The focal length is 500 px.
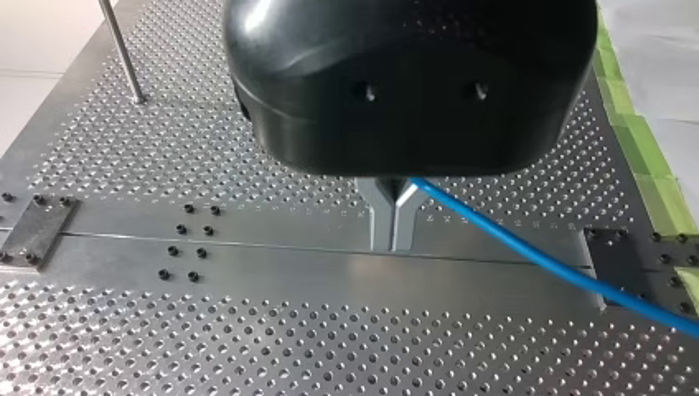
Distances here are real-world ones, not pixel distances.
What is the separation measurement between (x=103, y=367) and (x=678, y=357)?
53.1 cm

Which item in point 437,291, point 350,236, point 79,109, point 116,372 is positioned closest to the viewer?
point 116,372

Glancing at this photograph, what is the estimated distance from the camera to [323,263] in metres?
0.532

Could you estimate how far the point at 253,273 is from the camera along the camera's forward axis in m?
0.522

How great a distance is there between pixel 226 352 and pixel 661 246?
476 millimetres

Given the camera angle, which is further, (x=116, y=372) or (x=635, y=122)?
(x=635, y=122)

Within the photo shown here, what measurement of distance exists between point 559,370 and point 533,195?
0.220 metres

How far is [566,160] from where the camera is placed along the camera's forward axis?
0.642 metres

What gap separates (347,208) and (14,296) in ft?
1.152

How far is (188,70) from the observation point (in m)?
0.754

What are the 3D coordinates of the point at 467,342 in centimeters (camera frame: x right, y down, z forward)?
(10.6, 12.2, 47.6)

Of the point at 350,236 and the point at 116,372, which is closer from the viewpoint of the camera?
the point at 116,372

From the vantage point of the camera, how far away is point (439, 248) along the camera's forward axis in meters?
0.548

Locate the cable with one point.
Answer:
(530,254)

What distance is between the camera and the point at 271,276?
1.705 feet

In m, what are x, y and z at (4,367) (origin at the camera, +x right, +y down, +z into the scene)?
(-0.317, 0.139, 0.452)

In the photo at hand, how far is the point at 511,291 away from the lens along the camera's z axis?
51.5 cm

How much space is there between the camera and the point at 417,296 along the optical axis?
20.01 inches
